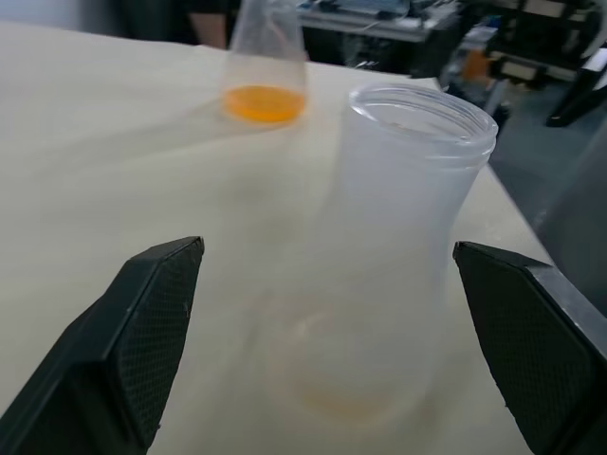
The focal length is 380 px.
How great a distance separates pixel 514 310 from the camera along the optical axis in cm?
7.4

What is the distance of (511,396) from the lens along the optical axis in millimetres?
74

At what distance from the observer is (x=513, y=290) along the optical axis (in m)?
0.07

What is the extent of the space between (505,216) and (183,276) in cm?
33.3

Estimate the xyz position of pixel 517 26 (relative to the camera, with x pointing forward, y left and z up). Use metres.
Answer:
(0.222, -0.129, 0.122)

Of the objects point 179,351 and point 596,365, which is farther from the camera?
point 179,351

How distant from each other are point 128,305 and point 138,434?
0.074 feet

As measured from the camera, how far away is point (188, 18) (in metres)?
0.95

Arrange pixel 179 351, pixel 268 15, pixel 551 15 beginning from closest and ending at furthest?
pixel 179 351 < pixel 551 15 < pixel 268 15

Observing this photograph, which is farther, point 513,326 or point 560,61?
point 560,61

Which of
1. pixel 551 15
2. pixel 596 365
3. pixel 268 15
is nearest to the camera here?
pixel 596 365

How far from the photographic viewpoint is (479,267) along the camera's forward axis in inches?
3.56

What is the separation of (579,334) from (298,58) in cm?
40.7

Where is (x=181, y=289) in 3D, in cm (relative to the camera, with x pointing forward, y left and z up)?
(8.2, 2.7, -1.3)

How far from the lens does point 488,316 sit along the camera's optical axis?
0.08 m

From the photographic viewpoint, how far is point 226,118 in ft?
1.44

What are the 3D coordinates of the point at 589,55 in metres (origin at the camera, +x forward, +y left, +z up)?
(0.208, -0.161, 0.098)

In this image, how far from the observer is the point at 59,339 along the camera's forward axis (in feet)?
0.19

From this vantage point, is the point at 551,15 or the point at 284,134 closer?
the point at 551,15

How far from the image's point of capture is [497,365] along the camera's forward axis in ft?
0.26

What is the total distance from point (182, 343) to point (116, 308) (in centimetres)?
2.4
